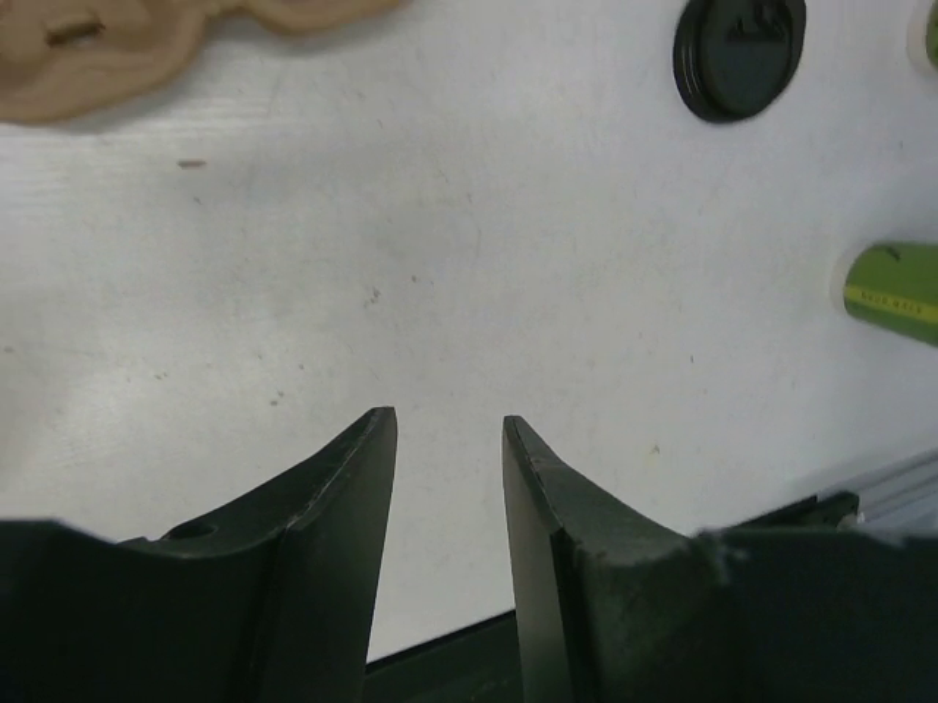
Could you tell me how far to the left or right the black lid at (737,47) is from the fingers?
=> 16.9 centimeters right
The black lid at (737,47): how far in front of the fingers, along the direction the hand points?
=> 29.5 centimeters
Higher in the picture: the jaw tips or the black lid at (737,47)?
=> the black lid at (737,47)
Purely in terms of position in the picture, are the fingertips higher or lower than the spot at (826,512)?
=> higher
